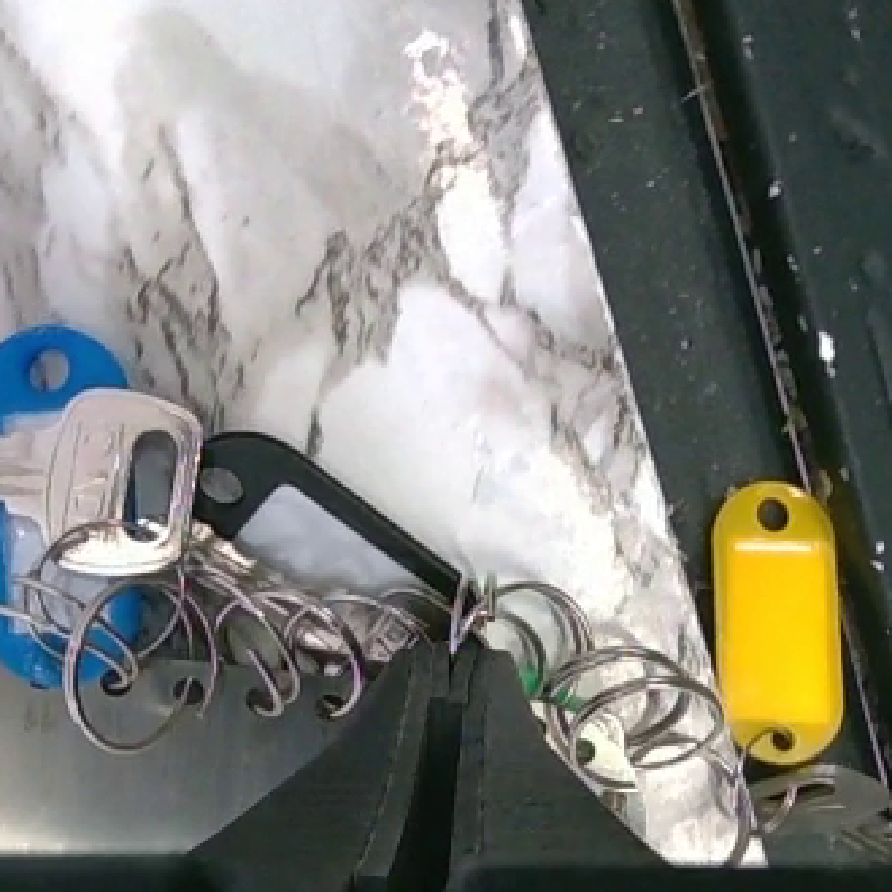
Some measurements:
the yellow tag seen at (x=777, y=625) width across	0.8 inches
the silvery key seen at (x=63, y=463) depth estimate	5.4 inches
further back: the yellow tag seen at (x=777, y=625) or the black tag seen at (x=306, y=517)	the yellow tag
length estimate for the yellow tag seen at (x=777, y=625)	1.9 inches
